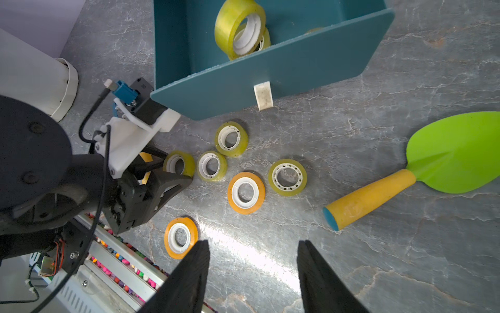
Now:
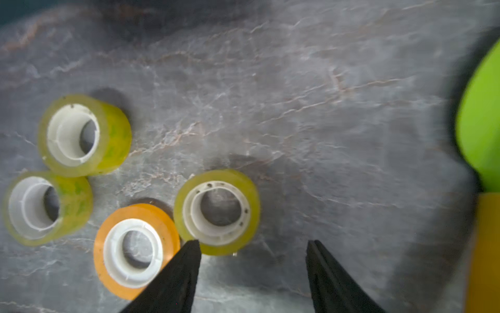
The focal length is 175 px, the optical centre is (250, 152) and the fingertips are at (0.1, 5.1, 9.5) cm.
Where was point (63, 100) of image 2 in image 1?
[226, 123]
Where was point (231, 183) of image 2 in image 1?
[295, 165]
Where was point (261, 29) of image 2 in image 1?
[315, 98]
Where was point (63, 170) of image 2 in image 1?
[223, 152]
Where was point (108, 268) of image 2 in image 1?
[233, 198]
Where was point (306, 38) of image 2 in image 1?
[337, 104]
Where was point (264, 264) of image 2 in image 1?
[306, 210]
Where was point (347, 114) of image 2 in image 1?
[355, 141]
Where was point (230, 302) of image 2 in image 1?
[286, 226]
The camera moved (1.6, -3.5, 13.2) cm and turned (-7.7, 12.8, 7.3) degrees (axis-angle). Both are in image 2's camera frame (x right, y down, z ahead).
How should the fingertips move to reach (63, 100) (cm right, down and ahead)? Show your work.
Same point in image 1: (226, 123)
Lens distortion: small
Corrected for the turn = (226, 123) rotated by (7.7, -12.8, -7.3) degrees = (177, 102)
Disparity in x = 177 - 63 = 114 px
Pixels from centre = 177 - 250 = -73 px
Depth = (focal length × move right - pixels from centre × move ahead) / disparity = (175 × 1.6 - (-73) × 13.2) / 114 = (280 - (-963.6)) / 114 = 1243.6 / 114 = 10.9 cm
Right of the camera ≈ -11.7 cm
Down from the camera ≈ -3.0 cm
Offset = (right, down, depth) - fingertips = (-11.7, -3.0, 10.9) - (0.1, 5.1, 9.5) = (-11.8, -8.1, 1.4) cm
Between the fingers? no
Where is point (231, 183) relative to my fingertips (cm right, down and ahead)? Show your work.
Same point in image 1: (295, 165)
Lens distortion: small
Corrected for the turn = (295, 165) rotated by (7.7, -12.8, -7.3) degrees = (255, 138)
Disparity in y = 138 - 183 = -45 px
Pixels from centre = 138 - 152 = -14 px
Depth = (focal length × move down - pixels from centre × move ahead) / disparity = (175 × (-3.5) - (-14) × 13.2) / (-45) = (-612.5 - (-184.8)) / (-45) = -427.7 / (-45) = 9.5 cm
Right of the camera ≈ -1.0 cm
Down from the camera ≈ 1.5 cm
Offset = (right, down, depth) - fingertips = (-1.0, 1.5, 9.5) - (0.1, 5.1, 9.5) = (-1.1, -3.6, 0.0) cm
Between the fingers? no
